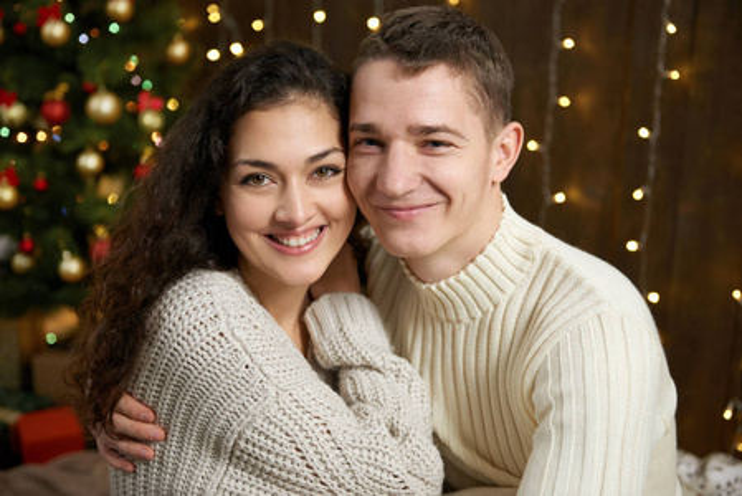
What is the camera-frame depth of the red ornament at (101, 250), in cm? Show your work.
Opposite edges: (104, 236), (95, 264)
True size parallel to the image plane ~ 11.6 cm
Apparent size = sqrt((104 - 95)**2 + (264 - 236)**2) = 29 px
Focal length ~ 680 px
Distance from the camera = focal length * true size / apparent size = 680 * 11.6 / 29 = 272.0 cm
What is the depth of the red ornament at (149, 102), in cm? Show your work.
Opposite edges: (136, 101), (164, 101)
True size parallel to the image plane ~ 11.8 cm
Apparent size = 164 - 136 = 28 px
Distance from the camera = focal length * true size / apparent size = 680 * 11.8 / 28 = 286.6 cm
